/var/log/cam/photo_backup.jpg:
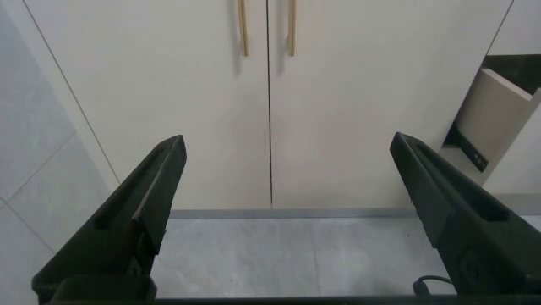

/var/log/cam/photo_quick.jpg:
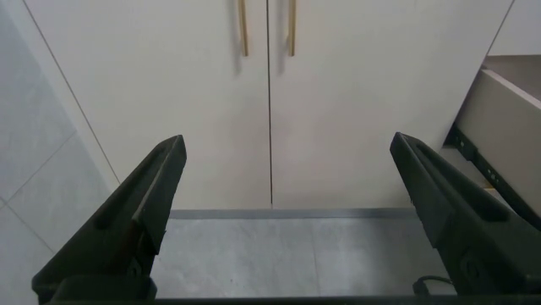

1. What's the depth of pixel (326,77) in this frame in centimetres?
It's about 54.2 cm away.
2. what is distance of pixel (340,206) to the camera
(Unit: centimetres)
Its depth is about 79.0 cm.
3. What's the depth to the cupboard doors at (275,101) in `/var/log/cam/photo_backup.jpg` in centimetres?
Roughly 57.6 cm.
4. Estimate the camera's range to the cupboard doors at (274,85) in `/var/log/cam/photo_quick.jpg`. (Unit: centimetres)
About 55.2 cm from the camera.
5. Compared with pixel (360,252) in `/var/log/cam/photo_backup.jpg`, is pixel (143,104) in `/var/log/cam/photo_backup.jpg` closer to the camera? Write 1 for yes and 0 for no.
1
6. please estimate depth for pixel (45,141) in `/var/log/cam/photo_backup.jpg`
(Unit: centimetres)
Somewhere near 54.1 cm.
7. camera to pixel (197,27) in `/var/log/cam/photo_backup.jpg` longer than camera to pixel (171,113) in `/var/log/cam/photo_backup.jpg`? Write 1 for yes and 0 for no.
0
